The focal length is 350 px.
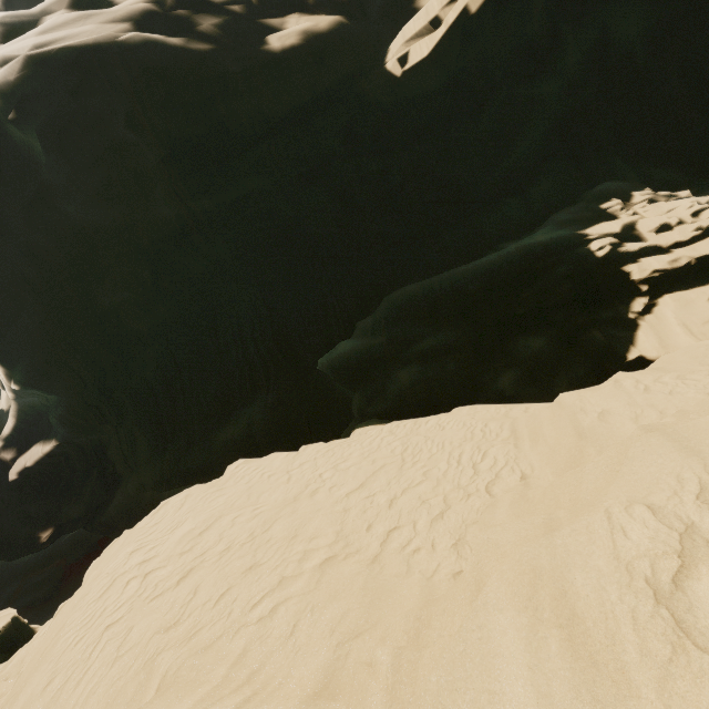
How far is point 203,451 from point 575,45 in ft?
104

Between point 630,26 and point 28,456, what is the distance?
167 feet

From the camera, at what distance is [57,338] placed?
25.8 meters

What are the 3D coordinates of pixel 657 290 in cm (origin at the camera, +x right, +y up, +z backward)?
(1193, 251, -1395)

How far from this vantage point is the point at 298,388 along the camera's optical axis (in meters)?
23.8

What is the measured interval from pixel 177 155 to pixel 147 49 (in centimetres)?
649

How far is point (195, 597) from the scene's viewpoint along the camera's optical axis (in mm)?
6176

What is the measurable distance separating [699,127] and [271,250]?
23724 mm

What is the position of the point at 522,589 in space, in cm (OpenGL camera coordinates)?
(125, -176, -264)

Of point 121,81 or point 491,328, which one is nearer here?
point 491,328

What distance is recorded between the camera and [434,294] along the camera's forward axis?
61.1ft

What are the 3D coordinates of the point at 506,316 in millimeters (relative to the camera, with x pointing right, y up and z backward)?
(7137, 1791, -16609)

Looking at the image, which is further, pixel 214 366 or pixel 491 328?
pixel 214 366

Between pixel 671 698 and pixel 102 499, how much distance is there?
131 ft

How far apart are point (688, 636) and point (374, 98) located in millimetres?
26390

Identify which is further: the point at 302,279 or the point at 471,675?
the point at 302,279

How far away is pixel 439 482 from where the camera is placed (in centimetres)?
790

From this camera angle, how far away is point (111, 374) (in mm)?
27062

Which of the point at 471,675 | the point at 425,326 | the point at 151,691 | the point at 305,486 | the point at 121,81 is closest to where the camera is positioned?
the point at 471,675

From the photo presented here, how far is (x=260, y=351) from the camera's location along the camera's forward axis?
24.3 metres

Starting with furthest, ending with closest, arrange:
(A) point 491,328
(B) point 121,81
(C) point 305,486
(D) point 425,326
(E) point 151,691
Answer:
(B) point 121,81 → (D) point 425,326 → (A) point 491,328 → (C) point 305,486 → (E) point 151,691

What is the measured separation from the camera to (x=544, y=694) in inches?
82.1

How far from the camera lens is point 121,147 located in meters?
22.0
